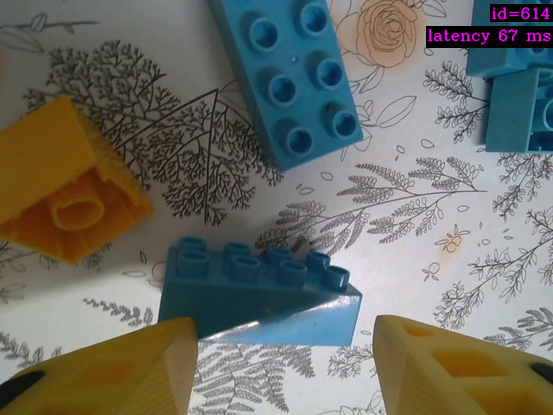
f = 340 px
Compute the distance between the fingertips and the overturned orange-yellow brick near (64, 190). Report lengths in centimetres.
7.2 cm.
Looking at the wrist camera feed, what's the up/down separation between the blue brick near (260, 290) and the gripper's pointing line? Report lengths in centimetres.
0.6 cm up.
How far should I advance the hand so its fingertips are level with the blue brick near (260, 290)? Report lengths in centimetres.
1.1 cm.
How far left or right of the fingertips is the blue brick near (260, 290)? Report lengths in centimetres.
0.8 cm left.
